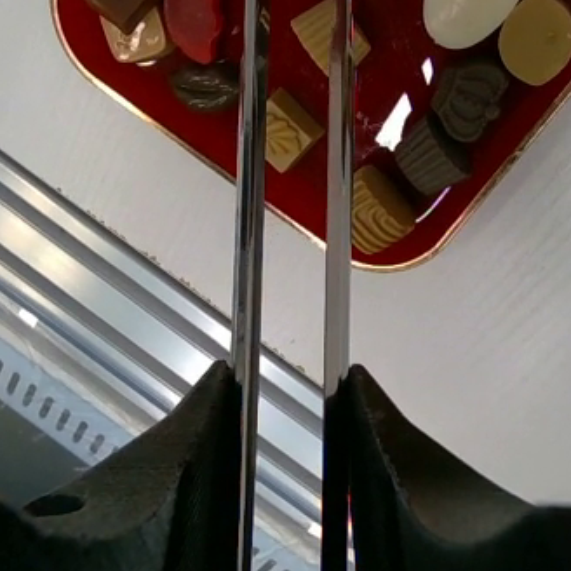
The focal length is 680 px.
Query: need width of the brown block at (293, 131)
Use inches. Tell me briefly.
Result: 0.7 in
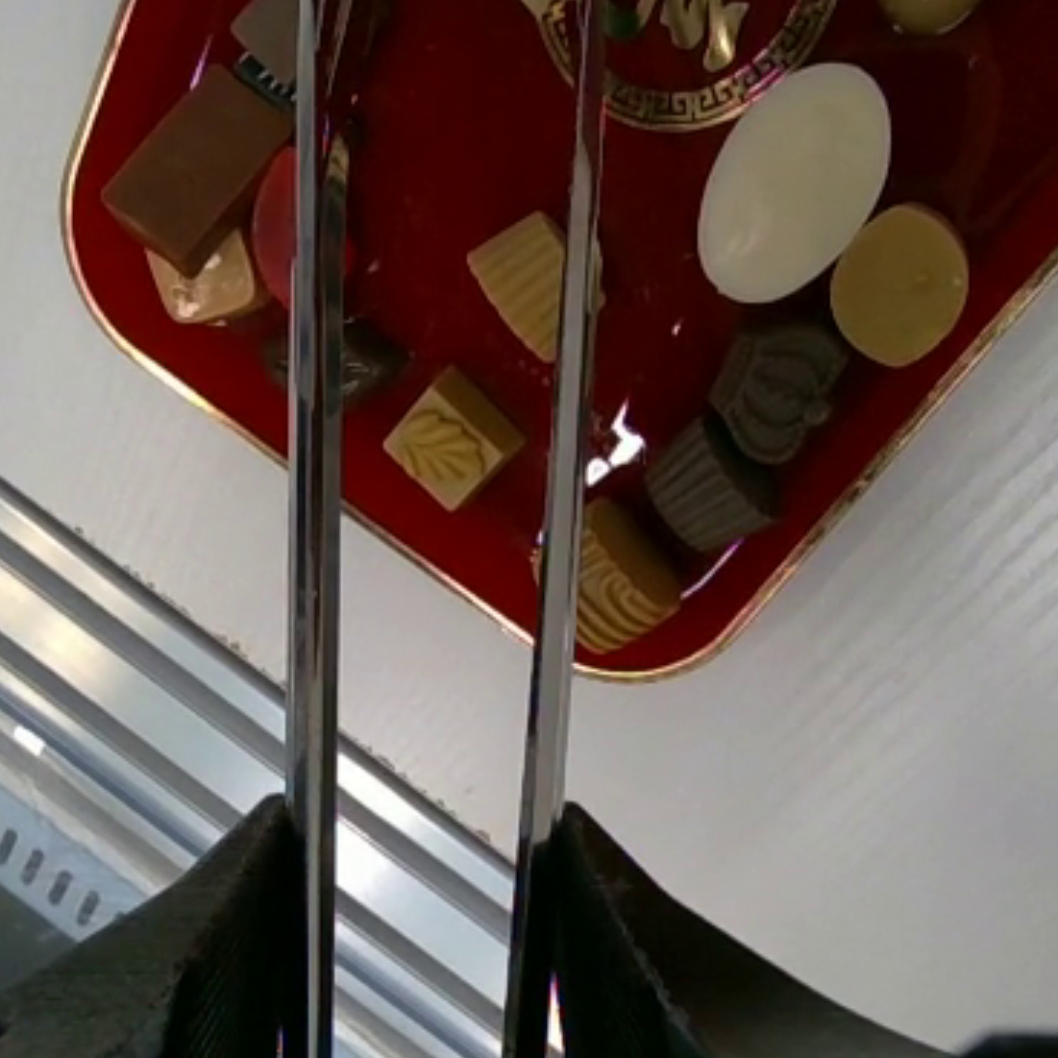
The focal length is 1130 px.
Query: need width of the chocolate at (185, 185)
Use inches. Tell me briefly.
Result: 0.9 in
